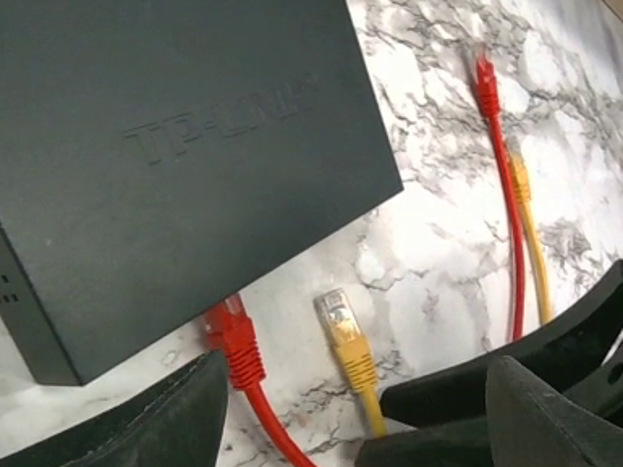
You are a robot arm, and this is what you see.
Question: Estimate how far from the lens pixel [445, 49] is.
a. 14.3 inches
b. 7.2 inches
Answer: a.

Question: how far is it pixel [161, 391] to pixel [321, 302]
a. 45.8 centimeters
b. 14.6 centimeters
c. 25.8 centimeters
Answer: b.

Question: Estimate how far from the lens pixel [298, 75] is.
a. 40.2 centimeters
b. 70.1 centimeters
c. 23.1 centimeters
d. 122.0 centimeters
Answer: c.

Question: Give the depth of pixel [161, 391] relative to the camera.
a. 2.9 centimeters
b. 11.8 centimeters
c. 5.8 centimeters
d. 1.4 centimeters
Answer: b.

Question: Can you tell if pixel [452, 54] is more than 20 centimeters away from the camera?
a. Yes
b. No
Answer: a.

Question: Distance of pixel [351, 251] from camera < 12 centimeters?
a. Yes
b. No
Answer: b.

